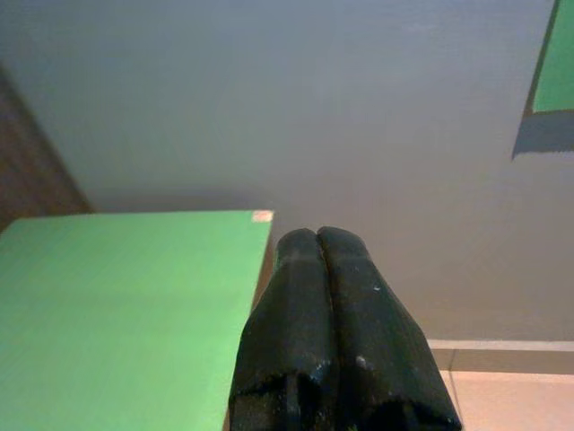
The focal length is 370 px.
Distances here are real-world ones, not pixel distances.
- Between pixel column 267, row 66 and pixel column 503, row 85, how far is it? A rough figure will do. Don't use digits.
- Twenty-eight centimetres.
- Between pixel column 535, row 90 and pixel column 360, row 145, how far is it? A rough figure will do. Don't use digits.
- Twenty-one centimetres.
- Between pixel column 414, row 43 and pixel column 366, row 290, how far is it? A rough figure will do. Don't use digits.
- Forty-two centimetres.
- Between pixel column 279, row 175 and pixel column 503, row 85, which is nearer the lens?
- Pixel column 503, row 85.
- Which sits closer to the camera, pixel column 360, row 145 or pixel column 414, row 43, in this frame?
- Pixel column 414, row 43.
- Camera-to-pixel column 366, row 290 range? A rough figure will do. Don't use digits.
- Seven centimetres.
- So how far away from us is pixel column 267, row 66 in this picture? A rough figure will do. Don't use digits.
- Forty-five centimetres.
